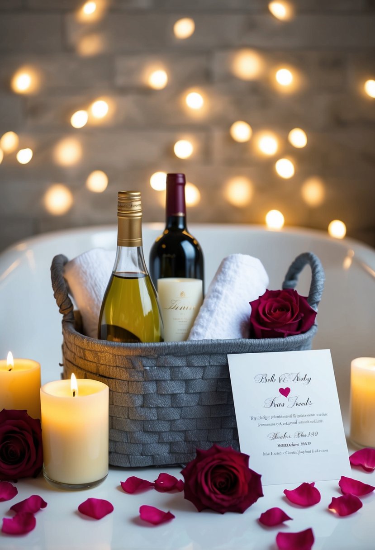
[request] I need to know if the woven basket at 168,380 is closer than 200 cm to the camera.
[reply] yes
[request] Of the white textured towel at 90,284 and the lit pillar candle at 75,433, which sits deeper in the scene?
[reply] the white textured towel
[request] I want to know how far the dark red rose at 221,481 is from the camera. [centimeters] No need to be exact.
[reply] 99 cm
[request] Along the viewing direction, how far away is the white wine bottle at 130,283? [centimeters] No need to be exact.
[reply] 115 cm
